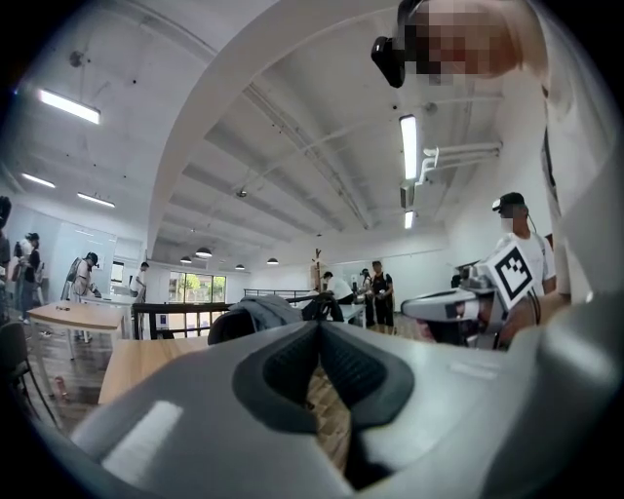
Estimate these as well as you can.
Query: How far is the surface at (254, 285) from where the picture was taken in cm? No need to be exact. Write numbers in words.
Result: Seven hundred fifty-four centimetres
Query: camera to the surface at (330, 302) distance pls
Report lengths in cm. No need to be exact. Write numbers in words.
Result: One hundred forty-three centimetres
Query: What's the distance to the surface at (223, 140) from the camera position in cm? No need to be exact. Write numbers in words.
Result: Two hundred six centimetres
Query: Quick one: how much further out is the surface at (431, 218) than the surface at (194, 161) in cm? No need to be exact. Write numbers in words.
Result: Two hundred six centimetres
Query: Compute the depth of the surface at (348, 234) in camera coordinates. Report lengths in cm. No need to be exact. Write numbers in words.
Result: Six hundred thirty-nine centimetres
Query: how far away is the surface at (363, 189) from the camera in this shot
Report lengths in cm. No need to be exact. Write numbers in words.
Result: Three hundred sixty-four centimetres
